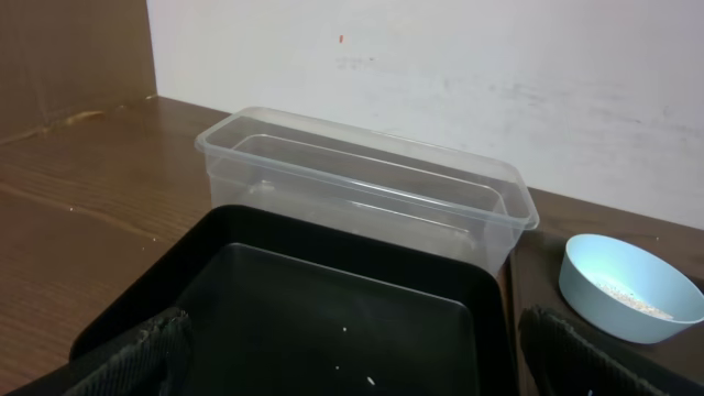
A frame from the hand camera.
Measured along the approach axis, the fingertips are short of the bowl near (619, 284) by 237 millimetres.
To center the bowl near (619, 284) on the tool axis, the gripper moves 290 millimetres to the right and 182 millimetres down.
